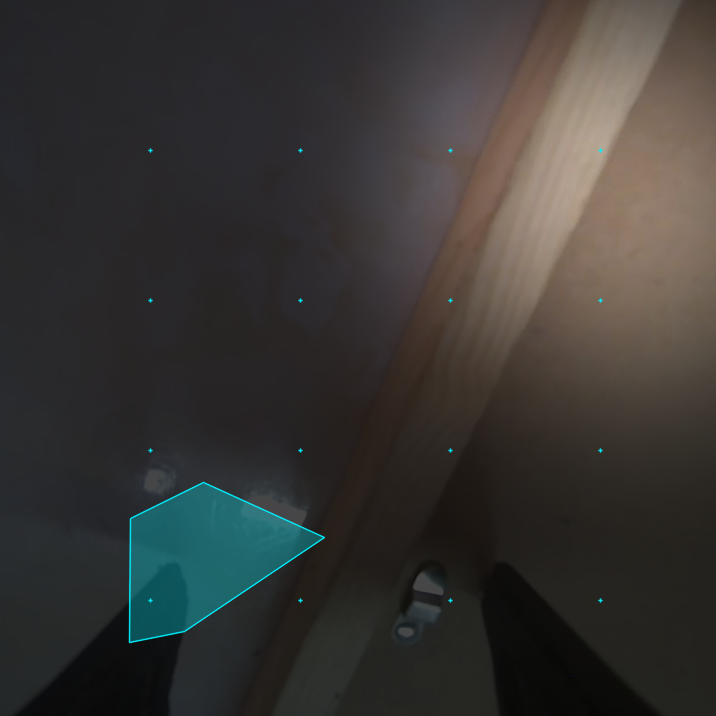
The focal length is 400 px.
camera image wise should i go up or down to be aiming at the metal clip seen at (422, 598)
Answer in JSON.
{"result": "down"}
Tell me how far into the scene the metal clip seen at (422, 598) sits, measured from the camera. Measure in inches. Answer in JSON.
{"result_in": 4.2}
